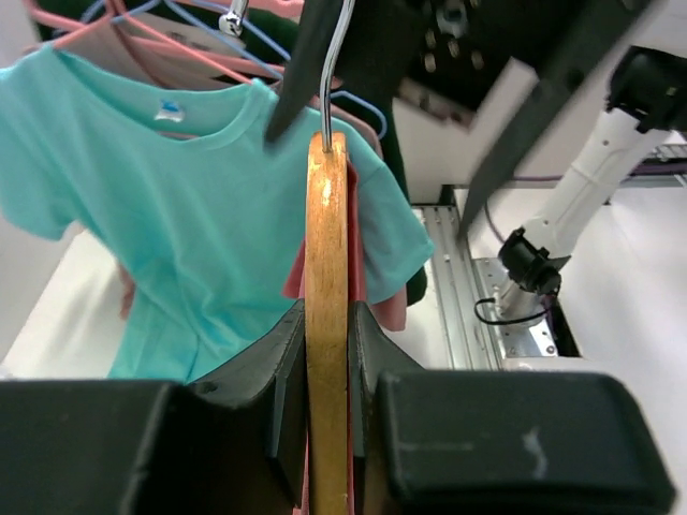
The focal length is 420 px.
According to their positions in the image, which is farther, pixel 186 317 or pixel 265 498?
pixel 186 317

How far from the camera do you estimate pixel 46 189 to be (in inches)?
20.36

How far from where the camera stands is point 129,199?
0.52 metres

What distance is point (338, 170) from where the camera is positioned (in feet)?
0.37

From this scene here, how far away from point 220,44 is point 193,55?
28mm

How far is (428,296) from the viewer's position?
2.397 feet

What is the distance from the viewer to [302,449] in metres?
0.11

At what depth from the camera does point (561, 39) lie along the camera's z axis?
17.6 cm

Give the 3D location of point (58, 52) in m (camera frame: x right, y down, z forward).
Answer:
(-0.273, -0.200, 0.393)

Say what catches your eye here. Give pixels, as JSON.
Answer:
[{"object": "hanger", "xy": [326, 268]}]

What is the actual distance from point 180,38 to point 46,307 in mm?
561

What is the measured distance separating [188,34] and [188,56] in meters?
0.02

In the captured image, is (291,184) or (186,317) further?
(186,317)

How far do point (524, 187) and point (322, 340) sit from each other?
0.91m

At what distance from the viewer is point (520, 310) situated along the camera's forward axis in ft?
2.16

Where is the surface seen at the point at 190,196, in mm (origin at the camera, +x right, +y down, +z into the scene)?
(-179, -76, 479)

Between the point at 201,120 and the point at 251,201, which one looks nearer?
the point at 201,120

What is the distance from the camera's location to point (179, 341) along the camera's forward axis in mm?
659
